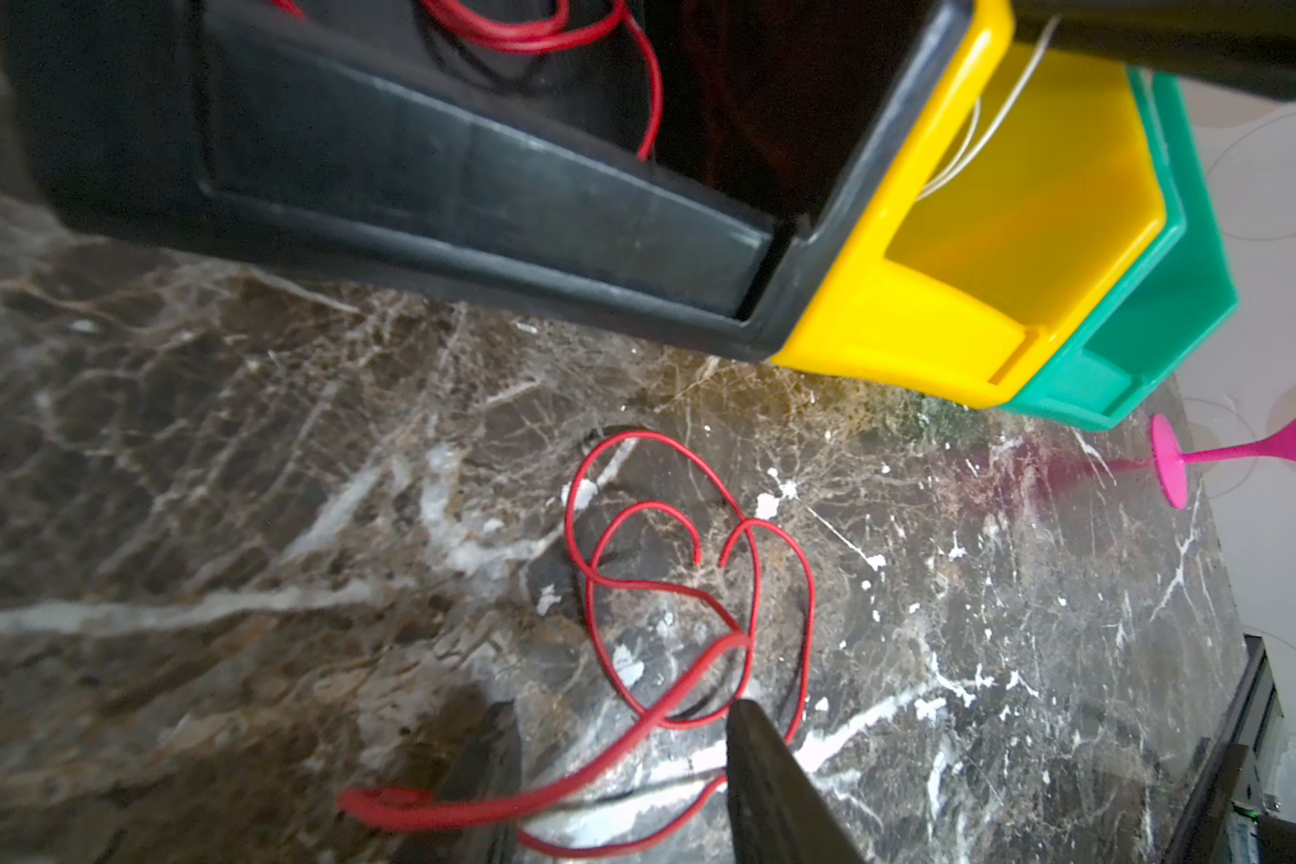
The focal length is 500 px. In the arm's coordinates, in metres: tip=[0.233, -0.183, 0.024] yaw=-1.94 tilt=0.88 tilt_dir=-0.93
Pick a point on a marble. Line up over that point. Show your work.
Marble: pixel (243, 572)
Spot straight below the gripper: (580, 711)
Error right in the image ≈ -0.063 m
Error up in the image ≈ 0.028 m
Image right, in the arm's axes = (cos(yaw), sin(yaw)) = (cos(-1.94), sin(-1.94)) = (-0.361, -0.933)
Image up, in the arm's axes = (-sin(yaw), cos(yaw)) = (0.933, -0.361)
Move = error right · image right + error up · image up = -0.063 · (-0.361, -0.933) + 0.028 · (0.933, -0.361) = (0.049, 0.049) m
Target = tip + move = (0.233, -0.183) + (0.049, 0.049) = (0.282, -0.134) m
Distance to move = √(0.049² + 0.049²) = 0.069 m
Lined up to begin with (within 0.02 m)? 0.069 ≥ 0.02, so no
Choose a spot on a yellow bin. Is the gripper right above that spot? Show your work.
Yellow bin: pixel (978, 314)
Spot straight below the gripper: (580, 711)
Error right in the image ≈ 0.104 m
Error up in the image ≈ 0.097 m
Image right, in the arm's axes = (cos(yaw), sin(yaw)) = (cos(-1.94), sin(-1.94)) = (-0.361, -0.933)
Image up, in the arm's axes = (-sin(yaw), cos(yaw)) = (0.933, -0.361)
Move = error right · image right + error up · image up = 0.104 · (-0.361, -0.933) + 0.097 · (0.933, -0.361) = (0.053, -0.132) m
Target = tip + move = (0.233, -0.183) + (0.053, -0.132) = (0.286, -0.315) m
Distance to move = √(0.053² + (-0.132)²) = 0.142 m
Lined up (within 0.02 m)? 0.142 ≥ 0.02, so no
